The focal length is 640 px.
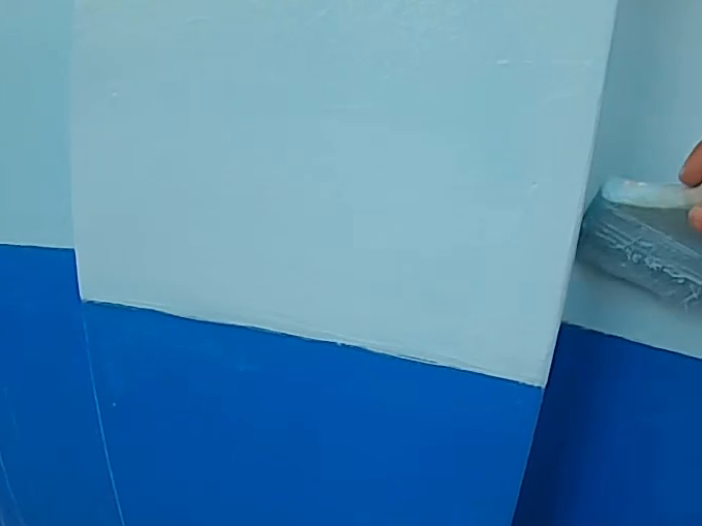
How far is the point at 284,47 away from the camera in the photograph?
33.5cm

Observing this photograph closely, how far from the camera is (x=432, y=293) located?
0.341 meters

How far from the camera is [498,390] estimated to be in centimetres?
34.8

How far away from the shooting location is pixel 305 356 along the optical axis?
38.1cm

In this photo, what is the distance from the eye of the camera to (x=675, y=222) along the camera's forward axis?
30.1 centimetres
